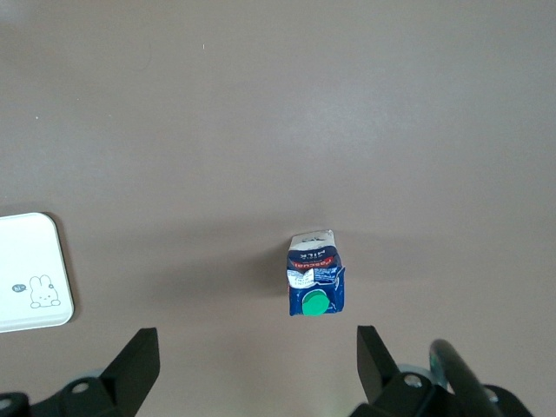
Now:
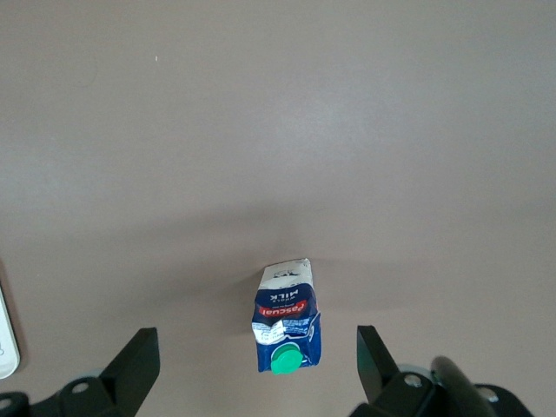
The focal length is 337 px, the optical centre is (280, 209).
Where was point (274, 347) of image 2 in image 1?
[306, 291]
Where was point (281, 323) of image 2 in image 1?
[312, 271]
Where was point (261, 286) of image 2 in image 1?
[291, 248]
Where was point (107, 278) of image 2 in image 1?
[152, 241]
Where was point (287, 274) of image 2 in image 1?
[314, 239]
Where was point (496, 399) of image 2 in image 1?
on the gripper
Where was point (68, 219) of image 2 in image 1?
[120, 187]
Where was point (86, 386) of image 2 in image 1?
on the gripper
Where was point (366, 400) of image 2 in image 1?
on the gripper
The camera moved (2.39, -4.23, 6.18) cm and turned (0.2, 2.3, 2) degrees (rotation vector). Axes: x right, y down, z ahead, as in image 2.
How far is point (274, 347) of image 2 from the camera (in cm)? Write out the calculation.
Same point in image 1: (306, 291)
Lens distortion: small
Corrected for the turn = (306, 291) rotated by (-0.2, -2.3, -2) degrees = (295, 291)
Parallax in y = 291 - 347 = -56 px
Pixels from centre = 291 - 209 = 82 px
Depth = (focal length · move down - pixels from centre · move ahead) / parallax = (337 · (-4.23) - 82 · 6.18) / (-56) = (-1425.51 - 506.76) / (-56) = -1932.27 / (-56) = 34.5 cm
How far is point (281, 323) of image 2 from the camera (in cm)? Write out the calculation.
Same point in image 1: (312, 271)
Lens distortion: small
Corrected for the turn = (312, 271) rotated by (-0.2, -2.3, -2) degrees = (301, 271)
Parallax in y = 271 - 323 = -52 px
Pixels from centre = 271 - 209 = 62 px
Depth = (focal length · move down - pixels from centre · move ahead) / parallax = (337 · (-4.23) - 62 · 6.18) / (-52) = (-1425.51 - 383.16) / (-52) = -1808.67 / (-52) = 34.8 cm
